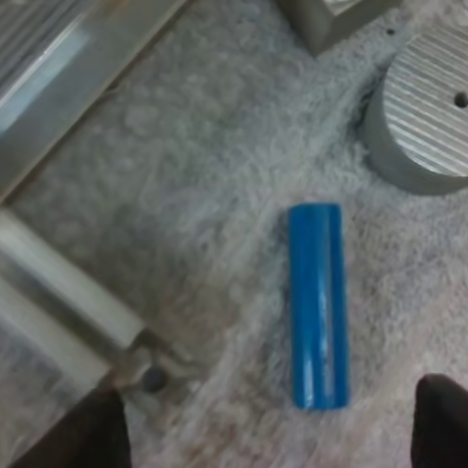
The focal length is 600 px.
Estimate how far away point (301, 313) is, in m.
0.19
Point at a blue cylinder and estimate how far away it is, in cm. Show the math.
Position in the image: (316, 258)
Endpoints: (316, 203), (321, 409)
Span in the image = √((321 − 316)² + (409 − 203)²) = 206 px
Physical span ≈ 6.5 cm
Depth = focal length × physical span ÷ span in the image = 600 × 6.5 ÷ 206 = 18.9 cm
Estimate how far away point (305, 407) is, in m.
0.19
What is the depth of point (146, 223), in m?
0.21
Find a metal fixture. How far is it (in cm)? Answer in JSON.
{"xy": [450, 114], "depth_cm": 18.9}
